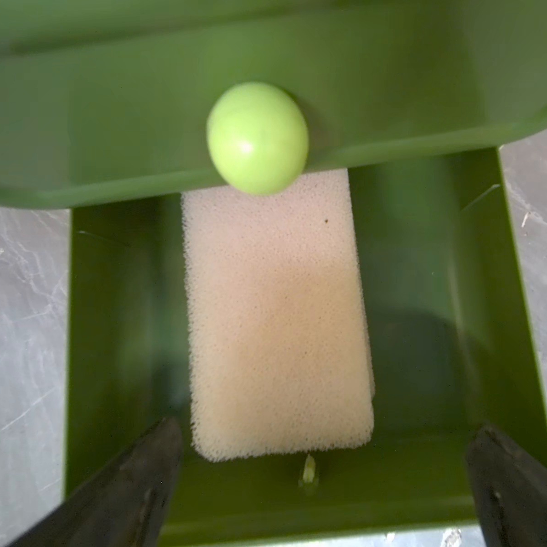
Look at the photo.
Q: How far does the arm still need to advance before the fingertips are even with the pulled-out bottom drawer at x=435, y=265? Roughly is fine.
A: Close to 4 inches.
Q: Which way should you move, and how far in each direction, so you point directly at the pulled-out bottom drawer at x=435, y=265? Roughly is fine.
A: 3 inches to the right and 0 inches up.
